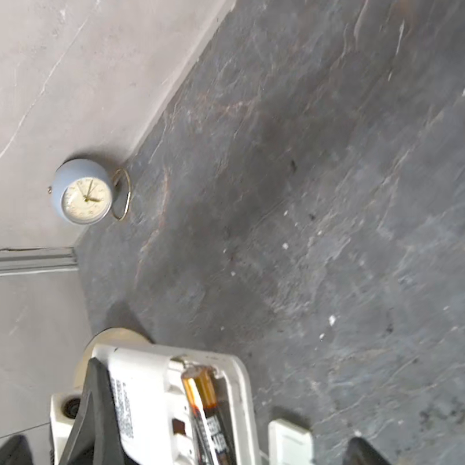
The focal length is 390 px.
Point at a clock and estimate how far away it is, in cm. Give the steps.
Pixel: (83, 189)
Edges: (74, 223), (95, 162)
Apparent span = sqrt((95 - 74)^2 + (223 - 162)^2) = 65 px
Physical span ≈ 8.8 cm
Distance from the camera = focal length * physical span / apparent span = 390 * 8.8 / 65 = 52.8 cm
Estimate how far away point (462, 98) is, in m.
0.232
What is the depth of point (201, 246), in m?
0.436
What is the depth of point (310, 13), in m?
0.315
